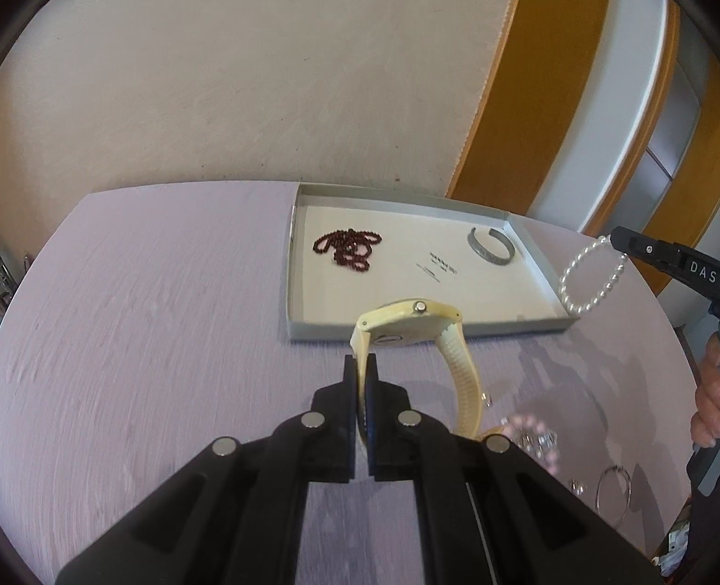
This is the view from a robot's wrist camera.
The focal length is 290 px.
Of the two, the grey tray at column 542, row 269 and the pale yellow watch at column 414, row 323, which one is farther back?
The grey tray

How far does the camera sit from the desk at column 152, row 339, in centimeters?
17.9 centimeters

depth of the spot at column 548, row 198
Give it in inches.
16.7 inches

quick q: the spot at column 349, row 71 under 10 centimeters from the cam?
No

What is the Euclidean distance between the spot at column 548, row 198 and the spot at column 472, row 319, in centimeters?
36.0 centimeters

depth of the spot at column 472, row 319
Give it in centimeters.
25.0 centimeters

